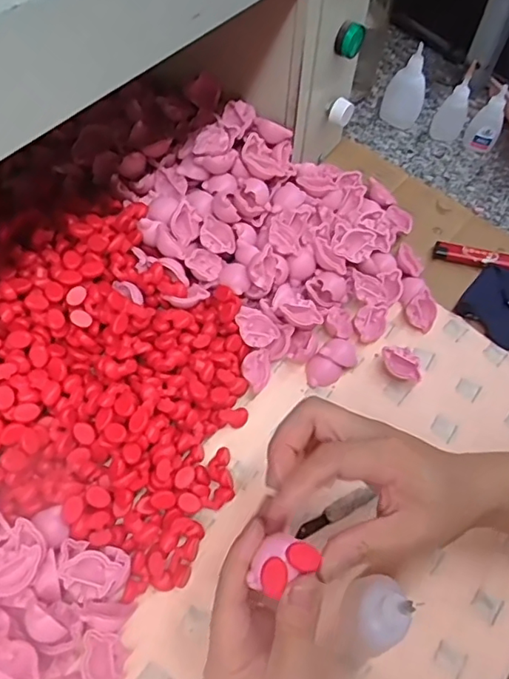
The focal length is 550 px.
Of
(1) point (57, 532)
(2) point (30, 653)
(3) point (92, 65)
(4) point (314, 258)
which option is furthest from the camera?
(4) point (314, 258)

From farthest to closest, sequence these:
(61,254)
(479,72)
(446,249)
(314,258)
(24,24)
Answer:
1. (479,72)
2. (446,249)
3. (314,258)
4. (61,254)
5. (24,24)

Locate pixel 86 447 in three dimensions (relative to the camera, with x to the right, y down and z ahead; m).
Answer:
(-0.119, 0.076, 0.392)

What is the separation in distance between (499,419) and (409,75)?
1.227ft

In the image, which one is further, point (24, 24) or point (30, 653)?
point (30, 653)

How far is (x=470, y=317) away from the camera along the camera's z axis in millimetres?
485

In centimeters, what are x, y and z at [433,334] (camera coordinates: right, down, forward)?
(15.5, -0.4, 47.7)

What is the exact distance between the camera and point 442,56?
693mm

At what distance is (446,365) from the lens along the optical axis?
46.3cm

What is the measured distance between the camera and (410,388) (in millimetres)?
451

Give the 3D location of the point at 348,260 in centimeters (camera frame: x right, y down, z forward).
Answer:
(8.1, -6.8, 47.3)

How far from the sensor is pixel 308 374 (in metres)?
0.454

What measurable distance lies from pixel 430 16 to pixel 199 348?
0.549 m

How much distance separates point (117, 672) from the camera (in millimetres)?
336

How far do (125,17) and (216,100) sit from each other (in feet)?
0.787

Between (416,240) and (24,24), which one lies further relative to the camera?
(416,240)

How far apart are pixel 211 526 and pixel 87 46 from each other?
31.2cm

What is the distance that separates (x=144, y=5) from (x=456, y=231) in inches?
14.73

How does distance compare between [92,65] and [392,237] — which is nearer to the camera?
[92,65]

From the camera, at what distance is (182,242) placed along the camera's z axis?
451 millimetres

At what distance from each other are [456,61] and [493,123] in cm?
15.5

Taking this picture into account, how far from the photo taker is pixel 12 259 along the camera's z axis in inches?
16.22

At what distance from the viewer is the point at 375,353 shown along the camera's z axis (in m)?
0.467
